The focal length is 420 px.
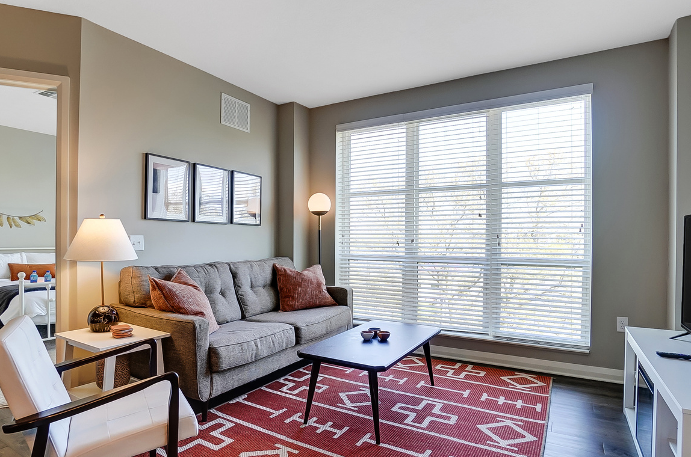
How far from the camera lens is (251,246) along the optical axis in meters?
4.43

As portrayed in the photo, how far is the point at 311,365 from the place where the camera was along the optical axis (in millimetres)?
3818

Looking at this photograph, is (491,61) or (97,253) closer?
(97,253)

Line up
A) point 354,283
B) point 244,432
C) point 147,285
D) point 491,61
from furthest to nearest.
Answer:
point 354,283, point 491,61, point 147,285, point 244,432

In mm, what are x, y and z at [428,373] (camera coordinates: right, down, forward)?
(669, 1180, 3471)

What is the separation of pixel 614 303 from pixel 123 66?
4.28 meters

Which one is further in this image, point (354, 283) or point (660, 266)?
point (354, 283)

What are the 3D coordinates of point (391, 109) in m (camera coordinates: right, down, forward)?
(0.48, -1.27, 4.55)

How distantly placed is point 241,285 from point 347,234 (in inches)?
59.2

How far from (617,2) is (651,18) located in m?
0.46

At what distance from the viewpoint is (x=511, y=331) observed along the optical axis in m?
3.89

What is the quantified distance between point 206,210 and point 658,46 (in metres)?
3.92

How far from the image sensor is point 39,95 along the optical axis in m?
4.29

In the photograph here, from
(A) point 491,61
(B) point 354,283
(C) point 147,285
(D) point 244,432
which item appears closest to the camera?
(D) point 244,432

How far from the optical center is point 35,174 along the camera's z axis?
5857 millimetres

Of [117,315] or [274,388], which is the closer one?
[117,315]

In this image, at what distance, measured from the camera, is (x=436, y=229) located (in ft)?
14.0

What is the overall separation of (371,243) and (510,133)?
5.66 feet

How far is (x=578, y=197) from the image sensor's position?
3685 millimetres

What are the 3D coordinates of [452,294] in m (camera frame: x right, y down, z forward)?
(1.03, 0.65, 4.16)

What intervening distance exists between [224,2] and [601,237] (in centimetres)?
336

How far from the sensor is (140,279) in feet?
9.65

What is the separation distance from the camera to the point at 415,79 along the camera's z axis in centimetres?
418
